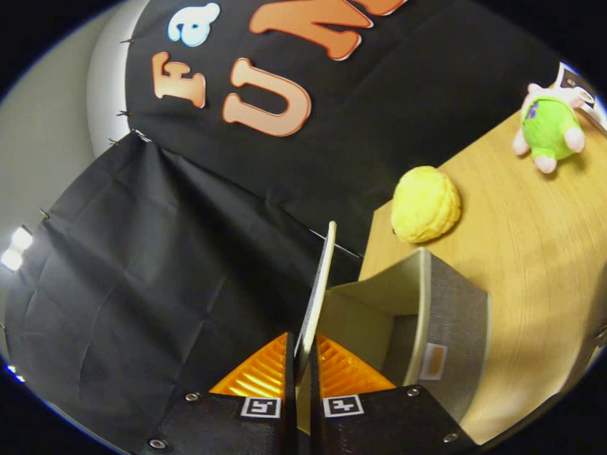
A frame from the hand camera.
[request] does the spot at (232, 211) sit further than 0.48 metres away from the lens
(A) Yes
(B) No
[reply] (A) Yes
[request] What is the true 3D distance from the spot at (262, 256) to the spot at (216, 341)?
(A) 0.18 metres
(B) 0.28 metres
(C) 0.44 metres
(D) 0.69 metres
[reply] (C) 0.44 metres
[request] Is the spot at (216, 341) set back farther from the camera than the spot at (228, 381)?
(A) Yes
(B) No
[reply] (A) Yes
